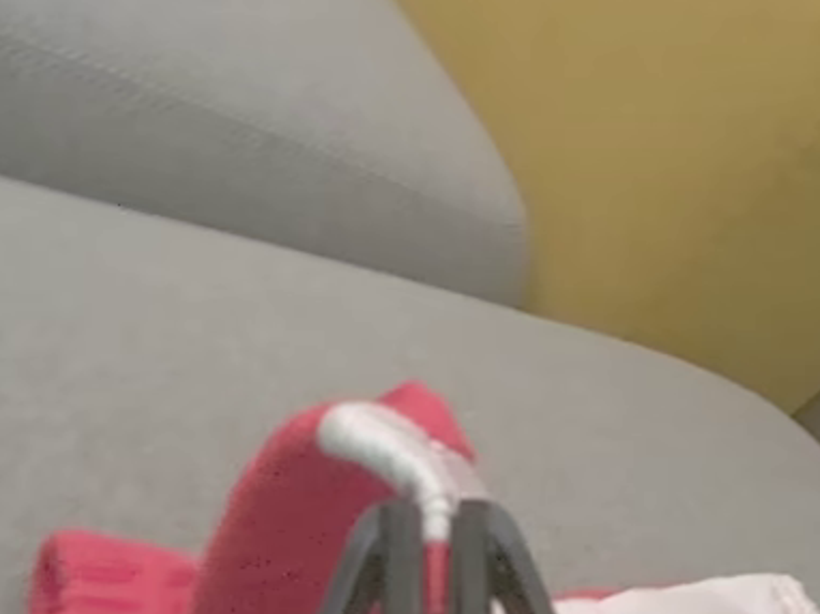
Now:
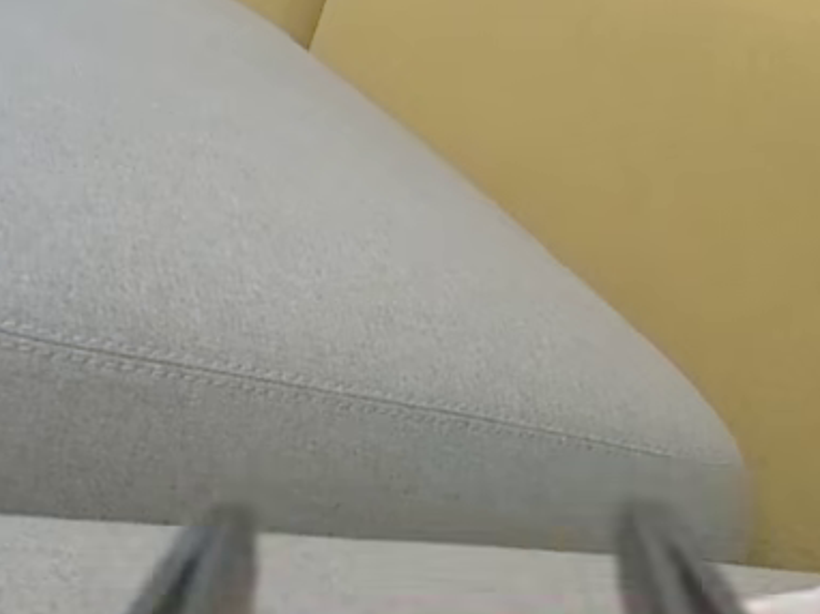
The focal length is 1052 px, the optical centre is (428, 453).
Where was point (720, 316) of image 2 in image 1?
[535, 92]
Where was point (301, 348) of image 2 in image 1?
[131, 46]
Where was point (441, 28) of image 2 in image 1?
out of view
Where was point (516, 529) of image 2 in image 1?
[309, 246]
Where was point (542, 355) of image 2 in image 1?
[357, 94]
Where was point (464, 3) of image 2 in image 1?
out of view
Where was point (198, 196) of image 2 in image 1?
out of view
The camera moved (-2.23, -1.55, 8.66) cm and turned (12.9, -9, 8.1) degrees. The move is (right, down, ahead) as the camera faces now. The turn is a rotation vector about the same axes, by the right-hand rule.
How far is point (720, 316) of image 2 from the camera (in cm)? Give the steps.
Same point in image 1: (535, 92)
Lens distortion: small
Corrected for the turn = (535, 92) rotated by (-12.9, 9, -8.1) degrees = (661, 313)
Parallax in x = 661 − 720 = -59 px
Pixels from centre = 661 − 428 = 233 px
Depth = (focal length × move right − pixels from centre × move ahead) / parallax = (1052 × (-2.23) − 233 × 8.66) / (-59) = (-2345.96 − 2017.78) / (-59) = -4363.74 / (-59) = 74.0 cm
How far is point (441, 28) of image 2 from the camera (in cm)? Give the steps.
Same point in image 1: out of view, so can't triangulate
Estimated depth ≈ 114.5 cm
